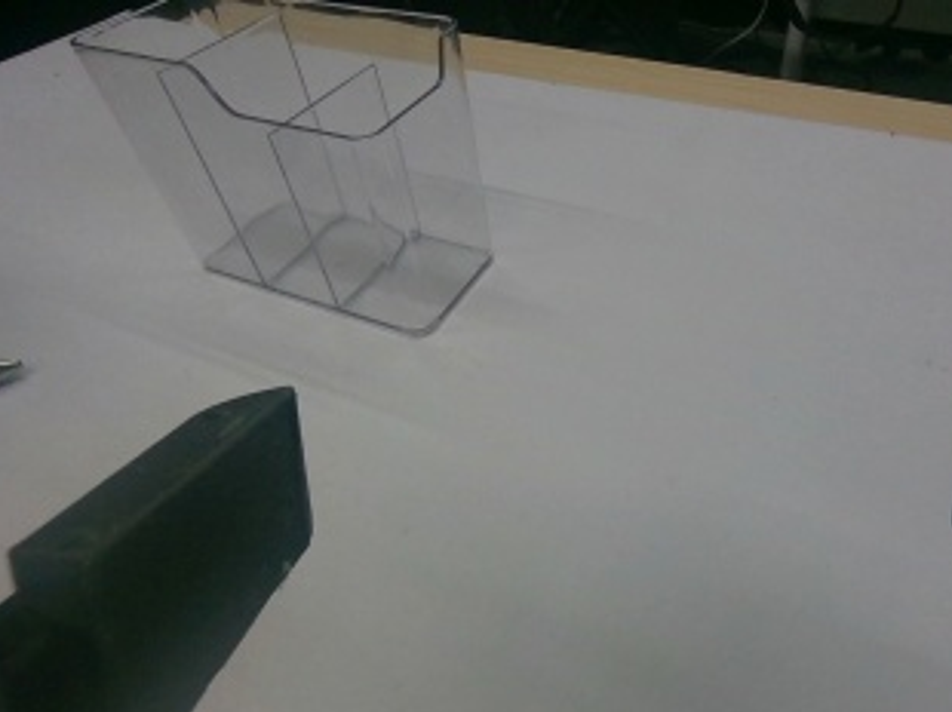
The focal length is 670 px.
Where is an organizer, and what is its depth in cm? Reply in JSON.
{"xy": [284, 161], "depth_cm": 22.2}
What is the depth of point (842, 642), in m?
0.178
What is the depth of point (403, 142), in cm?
21.6
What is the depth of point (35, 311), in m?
0.291
